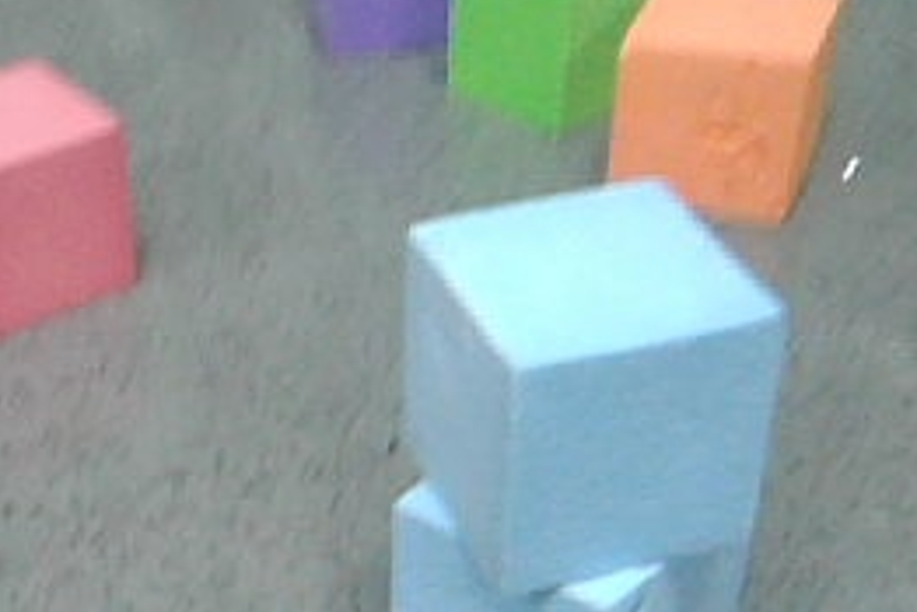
Which half of the picture (right or left) would you mask so that the pink cube at (15, 201) disappears?

Left

To slide the pink cube at (15, 201) until it touches the notched blue block at (596, 351), which way, right or left, must the pink cube at (15, 201) be pushed as seen in the image?

Right

